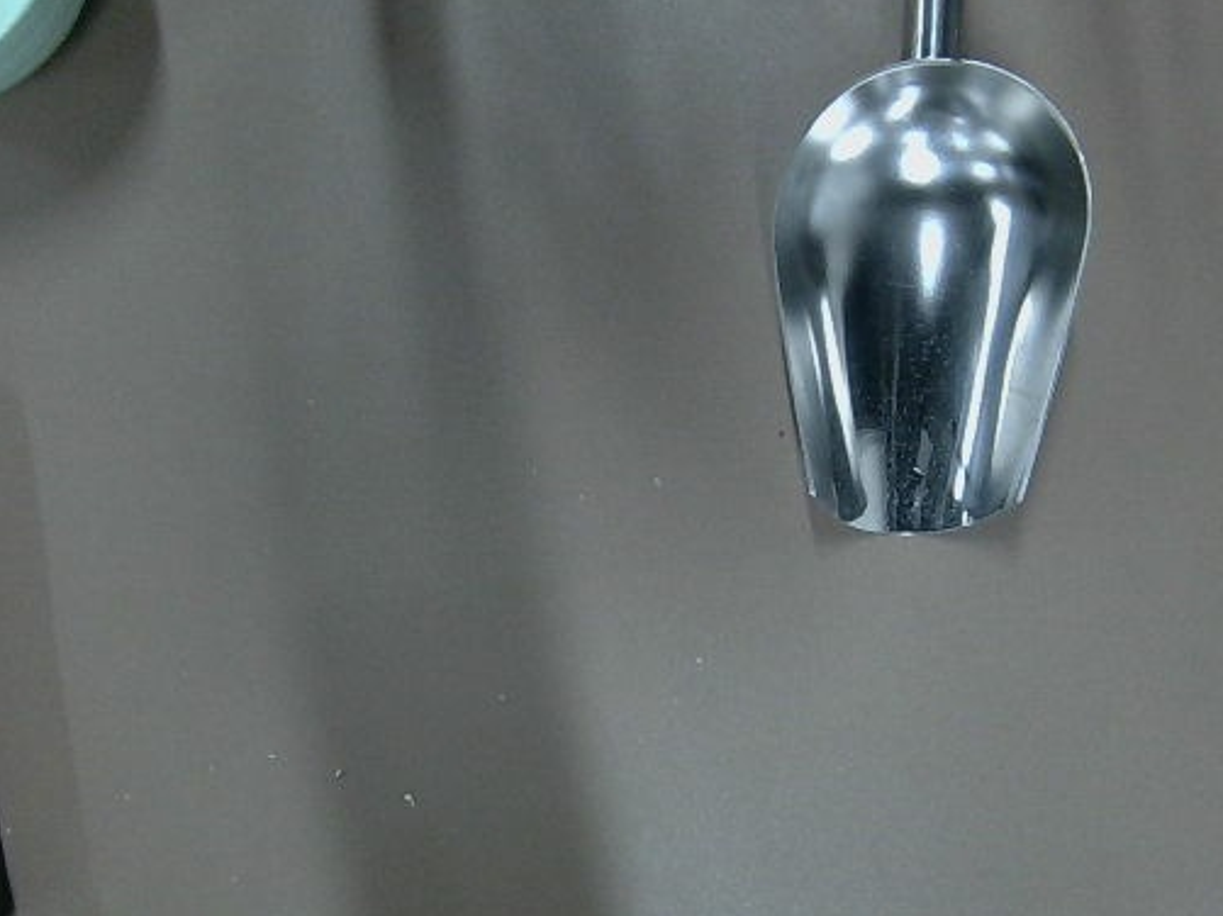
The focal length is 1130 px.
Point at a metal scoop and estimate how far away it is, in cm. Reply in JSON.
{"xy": [931, 293], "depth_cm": 35.4}
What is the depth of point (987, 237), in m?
0.35
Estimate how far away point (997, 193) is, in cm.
34.5
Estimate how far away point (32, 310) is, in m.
0.40
